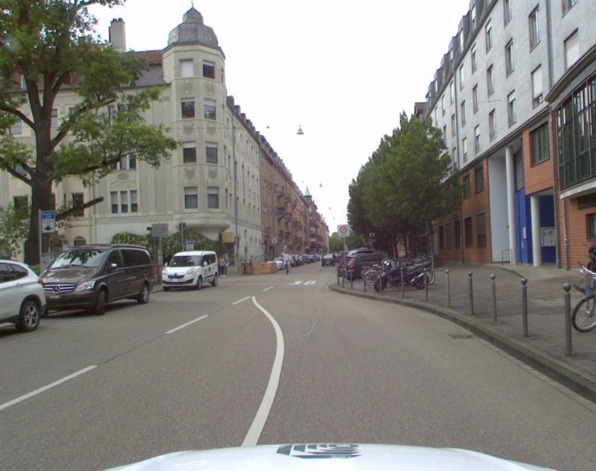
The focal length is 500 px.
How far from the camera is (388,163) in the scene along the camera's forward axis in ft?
112

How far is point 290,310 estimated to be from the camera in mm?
14050

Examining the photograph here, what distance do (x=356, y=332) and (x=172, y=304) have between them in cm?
910

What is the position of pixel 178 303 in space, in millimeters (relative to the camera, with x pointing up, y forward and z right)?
(-2331, 17314, -4083)

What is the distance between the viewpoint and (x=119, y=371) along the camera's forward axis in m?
6.96

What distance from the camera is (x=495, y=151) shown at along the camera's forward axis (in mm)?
30714

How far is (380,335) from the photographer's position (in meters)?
9.41

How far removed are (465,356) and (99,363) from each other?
5502mm

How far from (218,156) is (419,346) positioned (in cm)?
3568

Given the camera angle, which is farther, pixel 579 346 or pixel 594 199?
pixel 594 199

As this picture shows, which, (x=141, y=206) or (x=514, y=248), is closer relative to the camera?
(x=514, y=248)

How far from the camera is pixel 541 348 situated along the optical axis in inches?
276

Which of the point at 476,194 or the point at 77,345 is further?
the point at 476,194

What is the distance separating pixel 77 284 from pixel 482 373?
35.5 feet

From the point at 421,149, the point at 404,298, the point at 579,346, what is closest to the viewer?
the point at 579,346

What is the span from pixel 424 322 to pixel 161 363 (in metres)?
5.99

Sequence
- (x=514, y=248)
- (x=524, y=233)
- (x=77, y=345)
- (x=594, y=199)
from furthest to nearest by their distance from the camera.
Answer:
(x=514, y=248) → (x=524, y=233) → (x=594, y=199) → (x=77, y=345)

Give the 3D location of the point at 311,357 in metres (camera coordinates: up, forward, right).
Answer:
(-1.83, 7.51, 0.22)

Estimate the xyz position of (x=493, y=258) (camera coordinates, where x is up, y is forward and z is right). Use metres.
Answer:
(-1.52, 32.05, 12.73)

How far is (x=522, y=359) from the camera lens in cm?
694

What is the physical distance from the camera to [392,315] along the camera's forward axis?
12371mm

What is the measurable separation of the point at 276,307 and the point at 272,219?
59.5 m

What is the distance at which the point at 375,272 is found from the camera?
2027 cm
